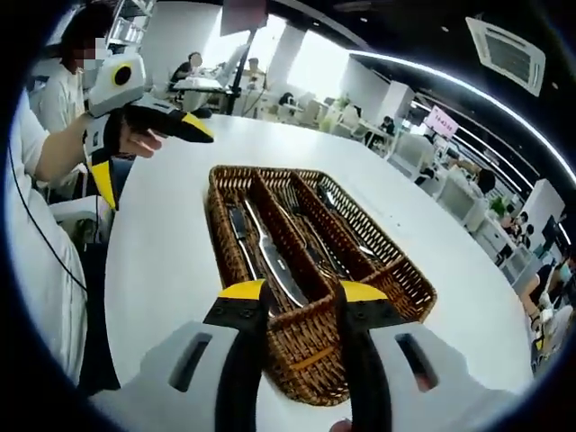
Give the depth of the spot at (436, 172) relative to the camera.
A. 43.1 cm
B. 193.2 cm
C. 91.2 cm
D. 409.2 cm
B
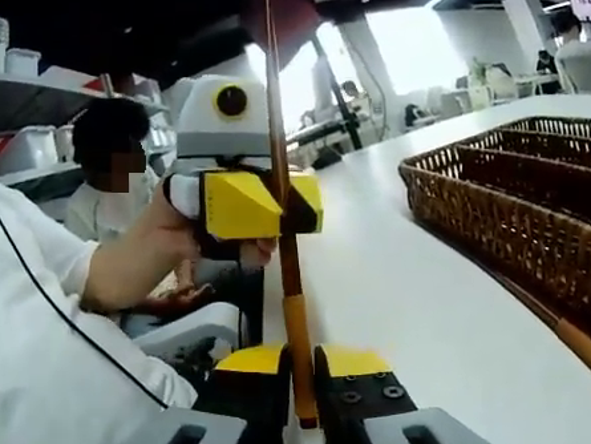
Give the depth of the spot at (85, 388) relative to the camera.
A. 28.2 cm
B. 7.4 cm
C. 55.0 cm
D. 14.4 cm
D
